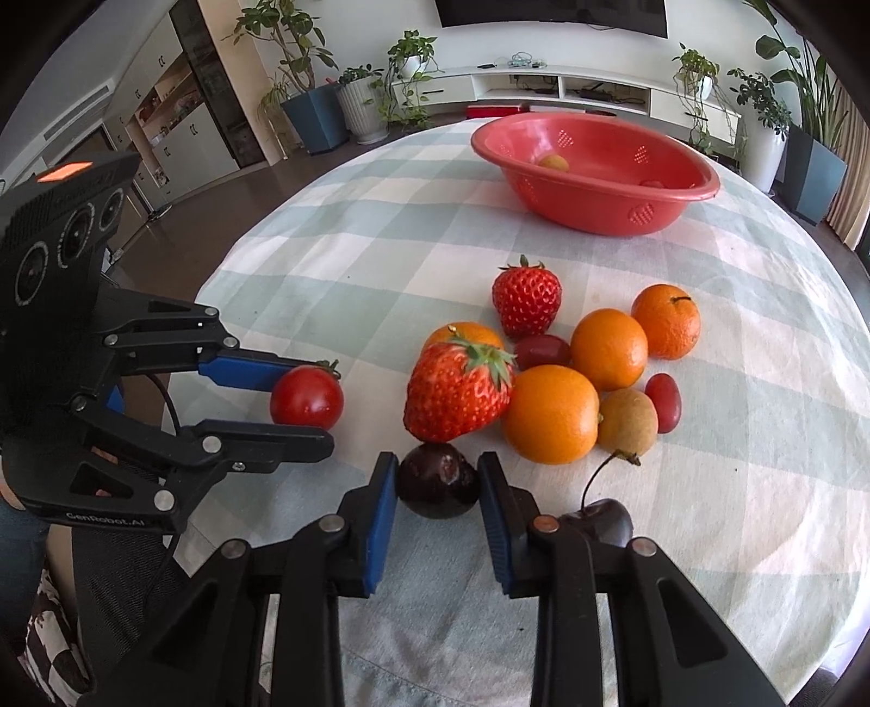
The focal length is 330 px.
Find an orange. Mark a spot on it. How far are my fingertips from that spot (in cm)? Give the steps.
Where the fingertips would meet: pixel (438, 470), depth ≈ 12.9 cm
Orange: pixel (551, 418), depth ≈ 11.2 cm
Ahead = object depth − fingertip depth = 11.2 − 12.9 = -1.7 cm
Right of the fingertips ≈ 3.9 cm
Down from the fingertips ≈ -2.2 cm
Straight-line distance = √(ahead² + right² + down²) = √((-1.7)² + 3.9² + (-2.2)²) = 4.8 cm
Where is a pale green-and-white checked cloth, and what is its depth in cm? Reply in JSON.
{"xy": [394, 246], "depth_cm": 23.4}
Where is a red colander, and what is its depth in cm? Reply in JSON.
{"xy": [617, 192], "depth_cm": 13.9}
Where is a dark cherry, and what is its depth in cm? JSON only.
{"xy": [436, 482], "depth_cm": 10.5}
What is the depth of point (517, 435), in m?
0.118
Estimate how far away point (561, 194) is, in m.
0.170
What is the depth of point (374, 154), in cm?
36.9
